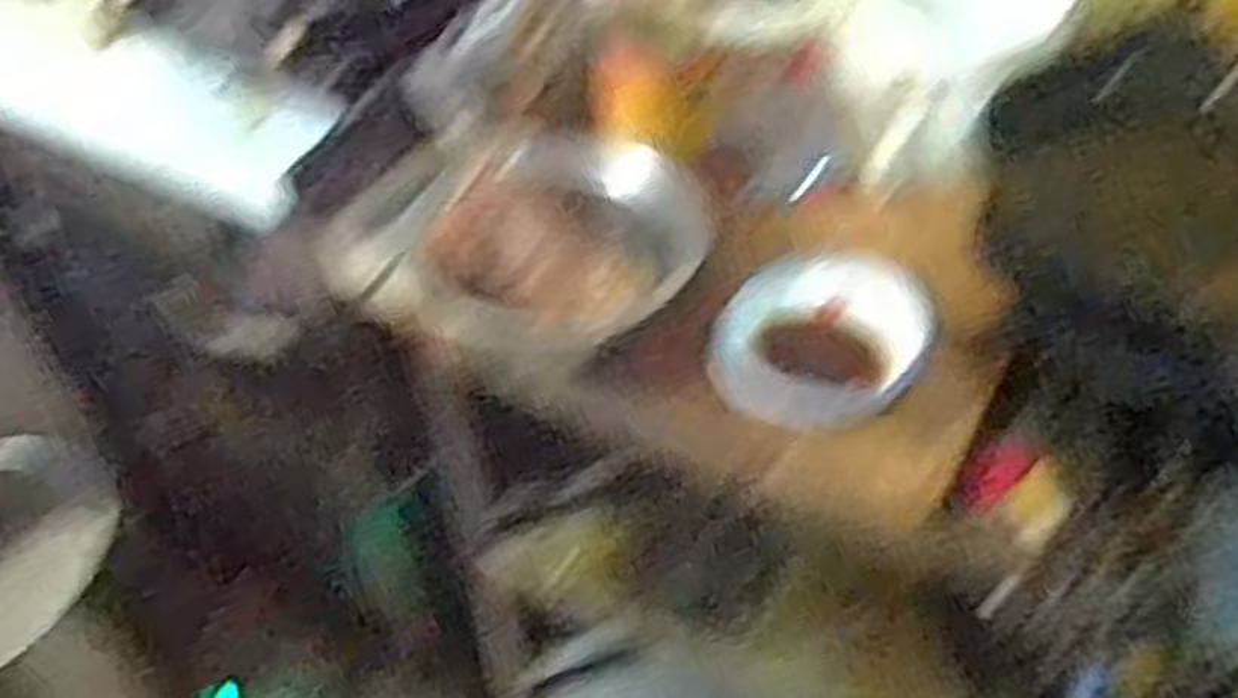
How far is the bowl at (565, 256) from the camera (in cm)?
97.8
